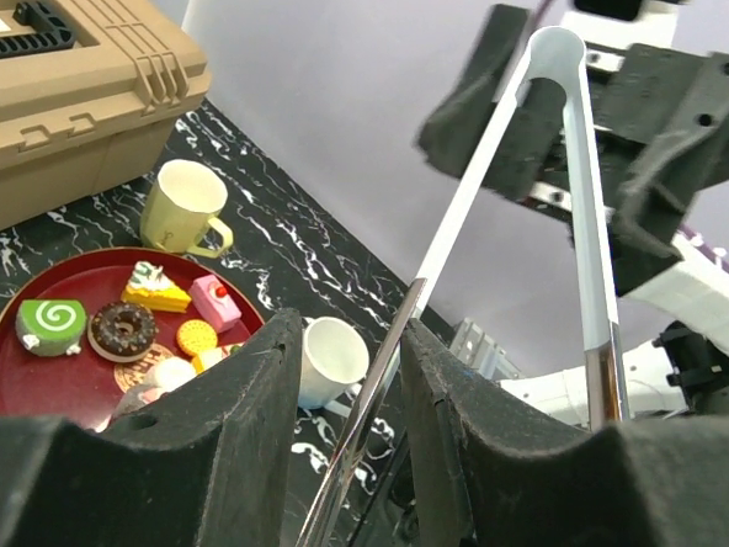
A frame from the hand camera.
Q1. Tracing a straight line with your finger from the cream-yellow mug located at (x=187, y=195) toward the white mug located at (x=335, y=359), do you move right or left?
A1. right

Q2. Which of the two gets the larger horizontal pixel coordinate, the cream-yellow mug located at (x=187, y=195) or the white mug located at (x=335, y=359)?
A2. the white mug

